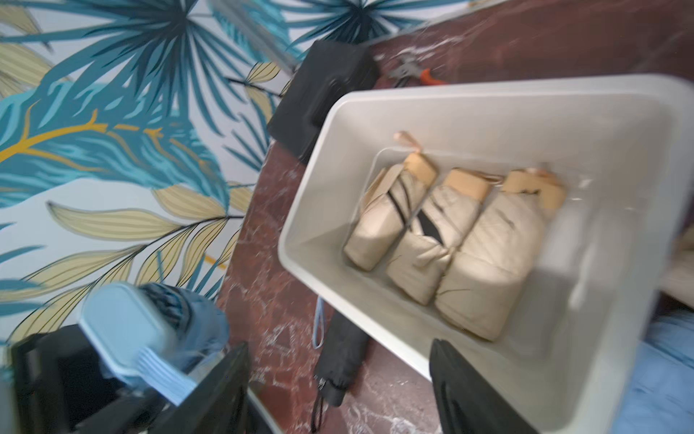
(1) Does the hand have to go higher or lower in its camera image to point at the off-white storage box at (608, 128)?
Solution: Up
(2) How far should the end effector advance along its axis to be level with the off-white storage box at (608, 128)?
Solution: Roughly 4.6 in
(3) how far is the off-white storage box at (608, 128) off the gripper centerline, left or right?
Solution: Right by 7.3 in
